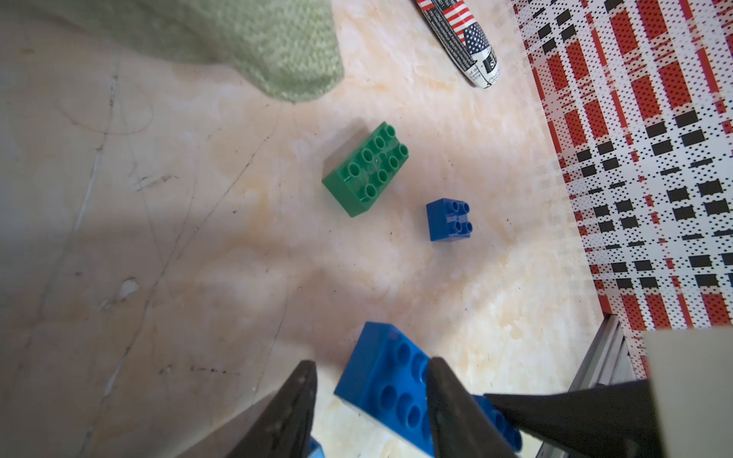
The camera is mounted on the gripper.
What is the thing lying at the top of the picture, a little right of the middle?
It is a slim, rounded object with an American flag design on it.
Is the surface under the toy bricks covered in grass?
No, it's a smooth, marked surface.
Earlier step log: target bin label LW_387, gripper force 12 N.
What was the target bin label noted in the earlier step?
The target bin label was LW_387.
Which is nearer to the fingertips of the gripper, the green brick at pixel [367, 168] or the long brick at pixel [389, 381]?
the long brick
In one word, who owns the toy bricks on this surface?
Unknown
